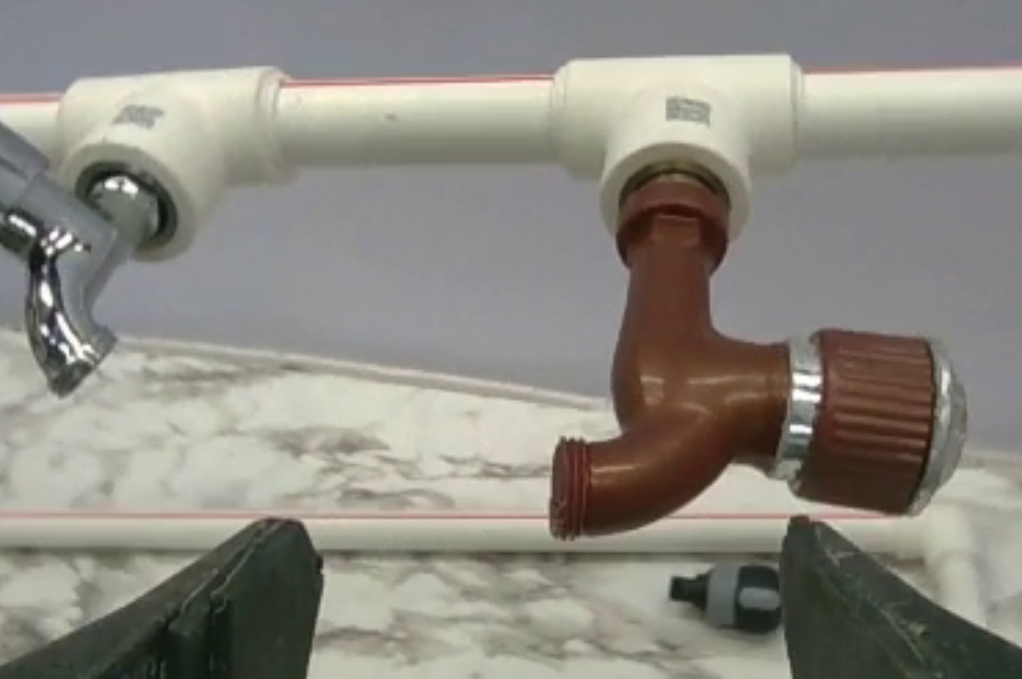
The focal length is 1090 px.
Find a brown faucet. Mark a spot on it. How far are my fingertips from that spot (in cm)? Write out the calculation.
Where the fingertips would meet: at (543, 547), depth ≈ 14.9 cm
Brown faucet: at (843, 412), depth ≈ 21.1 cm
Forward = object depth − fingertip depth = 21.1 − 14.9 = 6.2 cm
Right of the fingertips ≈ 5.6 cm
Down from the fingertips ≈ -1.8 cm
Distance = √(forward² + right² + down²) = √(6.2² + 5.6² + (-1.8)²) = 8.5 cm
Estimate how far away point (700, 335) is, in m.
0.226
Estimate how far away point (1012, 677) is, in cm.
8.9
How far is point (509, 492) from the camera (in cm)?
74.1
